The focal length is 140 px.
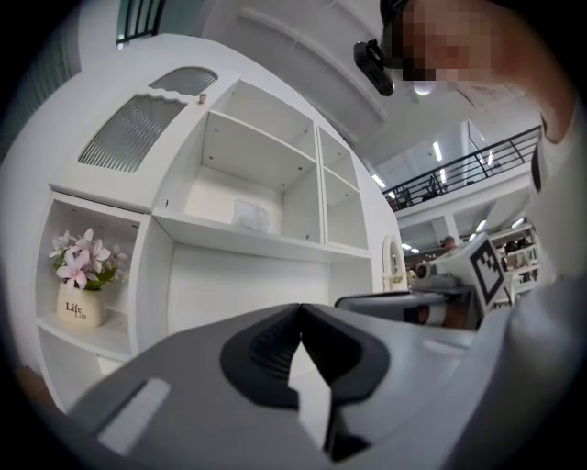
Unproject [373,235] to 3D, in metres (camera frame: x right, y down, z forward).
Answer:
(0.737, 0.016, 1.200)

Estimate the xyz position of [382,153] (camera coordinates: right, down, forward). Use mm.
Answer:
(3161, -2923, 4158)

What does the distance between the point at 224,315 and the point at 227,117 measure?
0.621 m

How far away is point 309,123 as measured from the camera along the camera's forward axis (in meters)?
0.597

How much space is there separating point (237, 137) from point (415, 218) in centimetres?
430.7

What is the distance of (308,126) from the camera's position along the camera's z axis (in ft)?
2.004

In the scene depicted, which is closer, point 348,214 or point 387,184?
point 348,214

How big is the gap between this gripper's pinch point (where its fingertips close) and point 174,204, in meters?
0.391

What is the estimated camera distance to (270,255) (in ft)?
1.686

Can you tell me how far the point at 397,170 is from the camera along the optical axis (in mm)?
4466

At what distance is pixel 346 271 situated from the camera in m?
0.638

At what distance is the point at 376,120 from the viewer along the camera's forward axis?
3.538 meters

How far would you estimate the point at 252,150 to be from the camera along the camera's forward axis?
16.81 inches

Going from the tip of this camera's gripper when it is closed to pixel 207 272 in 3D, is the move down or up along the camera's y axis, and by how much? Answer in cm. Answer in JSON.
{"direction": "down", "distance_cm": 7.6}

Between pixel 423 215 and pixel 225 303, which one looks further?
pixel 423 215

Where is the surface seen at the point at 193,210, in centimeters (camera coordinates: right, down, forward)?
(-36.4, -8.2, 42.5)

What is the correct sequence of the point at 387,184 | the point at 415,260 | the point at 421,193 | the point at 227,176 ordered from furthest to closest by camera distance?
the point at 415,260
the point at 387,184
the point at 421,193
the point at 227,176

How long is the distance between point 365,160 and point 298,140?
17.581 feet

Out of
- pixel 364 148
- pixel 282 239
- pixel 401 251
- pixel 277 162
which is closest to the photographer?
pixel 282 239

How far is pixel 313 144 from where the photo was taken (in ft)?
1.773

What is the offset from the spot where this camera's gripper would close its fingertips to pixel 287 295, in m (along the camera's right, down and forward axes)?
(-0.041, 0.208, 0.450)

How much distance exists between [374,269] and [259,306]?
1.000 metres

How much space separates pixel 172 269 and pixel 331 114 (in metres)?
5.486

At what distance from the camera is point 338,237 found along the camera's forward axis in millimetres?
702

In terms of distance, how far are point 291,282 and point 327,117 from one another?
532.0 centimetres

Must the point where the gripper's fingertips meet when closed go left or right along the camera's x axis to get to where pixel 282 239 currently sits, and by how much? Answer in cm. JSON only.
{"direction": "left", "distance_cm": 3.7}

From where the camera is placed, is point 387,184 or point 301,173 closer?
point 301,173
